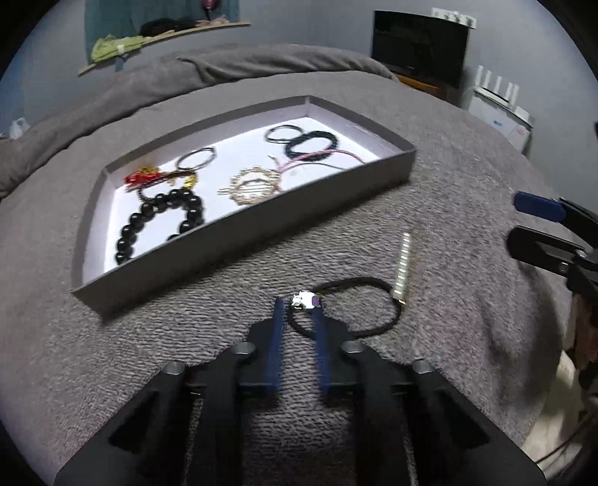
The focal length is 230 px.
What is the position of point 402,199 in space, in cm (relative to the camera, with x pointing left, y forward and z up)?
(-8.8, 17.8, 4.0)

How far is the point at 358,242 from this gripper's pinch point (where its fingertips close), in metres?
0.058

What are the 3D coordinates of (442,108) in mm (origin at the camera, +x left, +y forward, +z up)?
(-367, 427, 354)

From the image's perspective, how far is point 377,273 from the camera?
0.134m

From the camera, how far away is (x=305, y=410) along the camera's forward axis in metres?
0.086

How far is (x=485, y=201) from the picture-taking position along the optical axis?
184mm

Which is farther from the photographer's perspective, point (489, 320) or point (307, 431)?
point (489, 320)

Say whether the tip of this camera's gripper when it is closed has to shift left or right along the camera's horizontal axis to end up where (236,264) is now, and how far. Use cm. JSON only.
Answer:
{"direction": "left", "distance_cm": 3.9}

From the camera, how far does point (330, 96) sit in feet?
1.305

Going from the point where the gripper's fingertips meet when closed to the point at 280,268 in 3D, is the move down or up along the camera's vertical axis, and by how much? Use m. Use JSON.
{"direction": "up", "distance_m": 0.022}

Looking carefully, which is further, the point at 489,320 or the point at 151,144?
the point at 151,144

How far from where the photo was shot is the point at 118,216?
0.590 feet

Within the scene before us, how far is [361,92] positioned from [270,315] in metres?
0.536

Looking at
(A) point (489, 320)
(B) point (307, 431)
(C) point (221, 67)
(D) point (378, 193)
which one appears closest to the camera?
(B) point (307, 431)

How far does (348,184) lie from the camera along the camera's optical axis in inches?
6.14

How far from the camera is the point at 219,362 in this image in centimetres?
7.0

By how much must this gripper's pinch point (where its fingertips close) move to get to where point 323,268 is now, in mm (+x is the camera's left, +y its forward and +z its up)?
(-15, 6, 22)

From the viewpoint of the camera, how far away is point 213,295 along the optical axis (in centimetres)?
12.6

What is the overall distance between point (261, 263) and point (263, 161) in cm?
12.7

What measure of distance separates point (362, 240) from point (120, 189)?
276mm

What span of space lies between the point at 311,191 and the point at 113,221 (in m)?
0.199

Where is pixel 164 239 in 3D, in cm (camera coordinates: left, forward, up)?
(10.6, 15.9, 0.6)

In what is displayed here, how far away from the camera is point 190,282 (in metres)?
0.131

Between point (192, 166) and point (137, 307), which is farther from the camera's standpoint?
point (192, 166)

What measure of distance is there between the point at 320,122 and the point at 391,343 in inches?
11.21

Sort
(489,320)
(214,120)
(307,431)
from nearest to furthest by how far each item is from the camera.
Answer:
(307,431), (489,320), (214,120)

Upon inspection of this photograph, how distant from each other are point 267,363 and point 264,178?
0.165 meters
